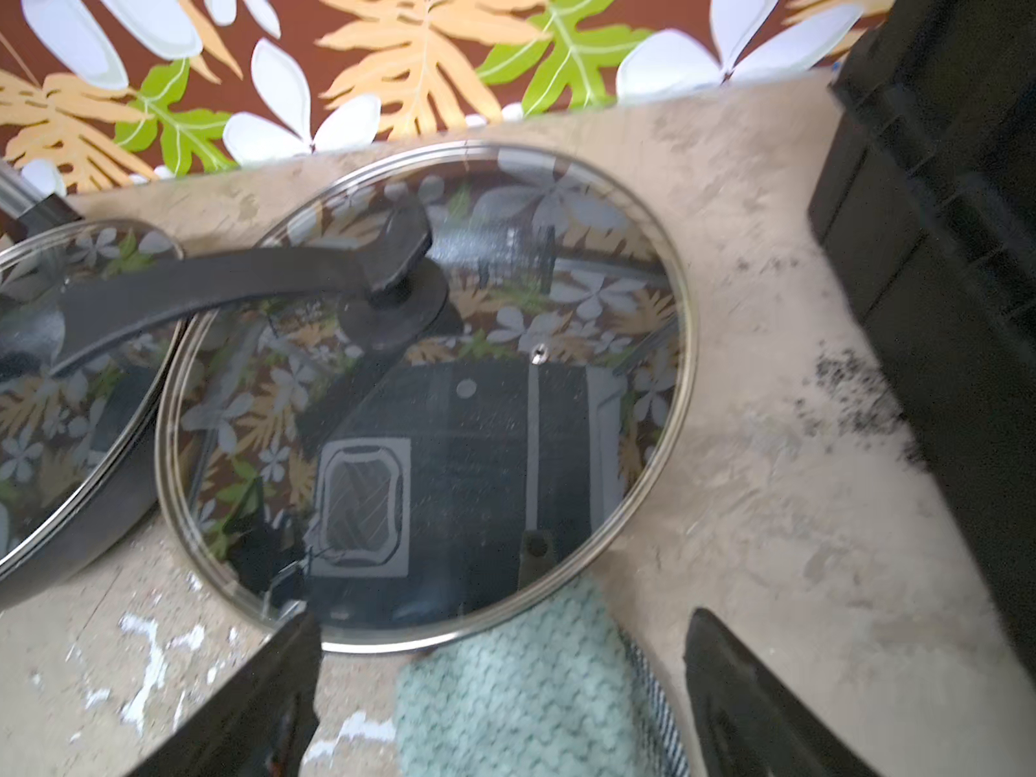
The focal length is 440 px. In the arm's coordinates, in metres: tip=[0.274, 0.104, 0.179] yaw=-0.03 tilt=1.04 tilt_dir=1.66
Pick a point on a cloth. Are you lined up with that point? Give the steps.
Cloth: at (518, 693)
Spot straight below the gripper: (557, 663)
Error right in the image ~ -0.020 m
Error up in the image ~ -0.012 m
Image right, in the arm's axes = (cos(yaw), sin(yaw)) = (cos(-0.03), sin(-0.03)) = (1.000, -0.030)
Image up, in the arm's axes = (-sin(yaw), cos(yaw)) = (0.030, 1.000)
Move = error right * image right + error up * image up = -0.020 * (1.000, -0.030) + (-0.012) * (0.030, 1.000) = (-0.020, -0.011) m
Goal = tip + move = (0.274, 0.104) + (-0.020, -0.011) = (0.254, 0.093) m
Distance to move = sqrt((-0.020)**2 + (-0.011)**2) = 0.023 m
Lined up (within 0.02 m)? 0.023 >= 0.02, so no
